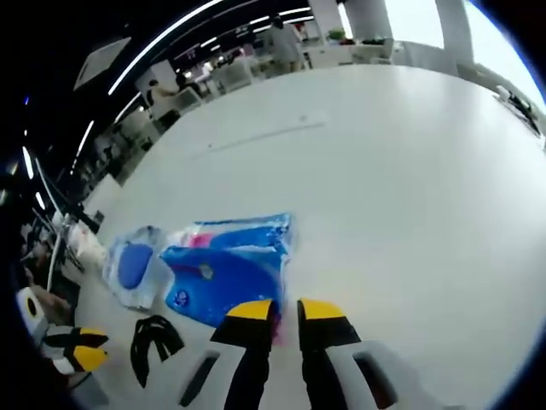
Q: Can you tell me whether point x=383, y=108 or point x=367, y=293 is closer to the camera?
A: point x=367, y=293
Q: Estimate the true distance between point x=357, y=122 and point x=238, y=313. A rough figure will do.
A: 29 cm
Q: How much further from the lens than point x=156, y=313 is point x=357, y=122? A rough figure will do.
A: 9 cm
